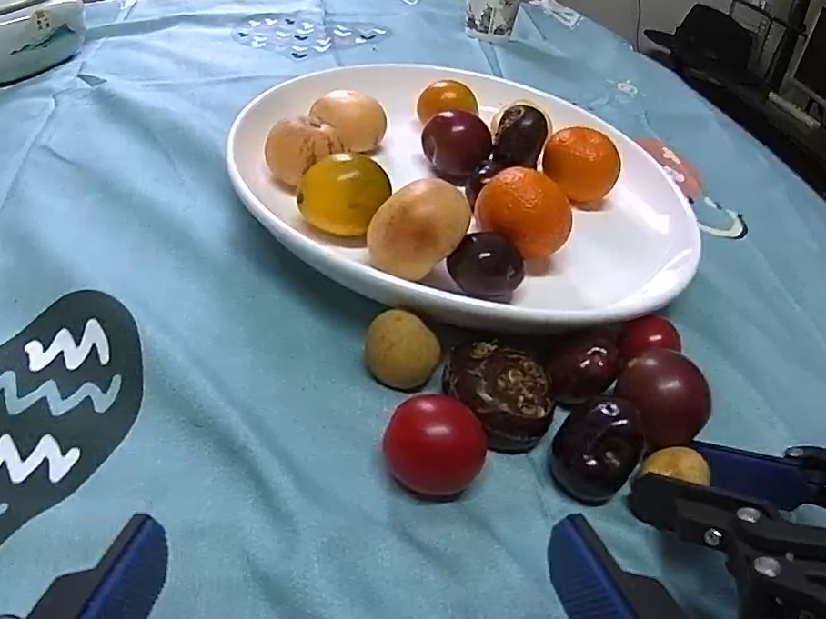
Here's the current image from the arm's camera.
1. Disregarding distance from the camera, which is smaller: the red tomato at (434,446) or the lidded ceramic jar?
The red tomato.
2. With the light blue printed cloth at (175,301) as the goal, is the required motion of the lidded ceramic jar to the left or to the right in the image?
Right.
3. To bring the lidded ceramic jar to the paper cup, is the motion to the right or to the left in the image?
Right.
